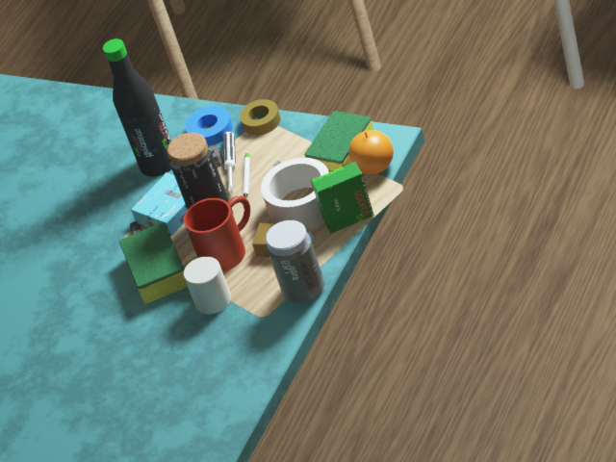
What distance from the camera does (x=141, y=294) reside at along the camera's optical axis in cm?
276.5

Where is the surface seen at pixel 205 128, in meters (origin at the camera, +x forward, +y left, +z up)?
(3.024, 0.156, 0.156)

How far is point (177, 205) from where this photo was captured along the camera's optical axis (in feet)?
9.419

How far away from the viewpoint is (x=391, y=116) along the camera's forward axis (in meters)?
3.976

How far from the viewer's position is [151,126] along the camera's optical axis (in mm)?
2910

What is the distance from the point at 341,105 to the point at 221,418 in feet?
5.041

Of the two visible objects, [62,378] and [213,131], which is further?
[213,131]

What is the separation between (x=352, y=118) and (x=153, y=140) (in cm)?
29.4

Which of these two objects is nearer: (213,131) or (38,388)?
(38,388)

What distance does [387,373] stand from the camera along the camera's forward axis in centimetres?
349.0

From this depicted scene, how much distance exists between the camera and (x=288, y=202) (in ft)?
9.150

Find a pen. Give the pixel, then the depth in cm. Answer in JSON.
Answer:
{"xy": [246, 174], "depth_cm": 291.4}

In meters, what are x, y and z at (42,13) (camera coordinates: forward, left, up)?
(4.512, 0.601, 0.492)

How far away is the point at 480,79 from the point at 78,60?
926mm

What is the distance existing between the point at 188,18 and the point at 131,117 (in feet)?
4.948

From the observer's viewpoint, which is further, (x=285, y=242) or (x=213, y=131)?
(x=213, y=131)

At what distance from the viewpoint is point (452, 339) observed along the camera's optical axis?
11.521 feet

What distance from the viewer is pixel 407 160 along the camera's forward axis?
2.883 metres
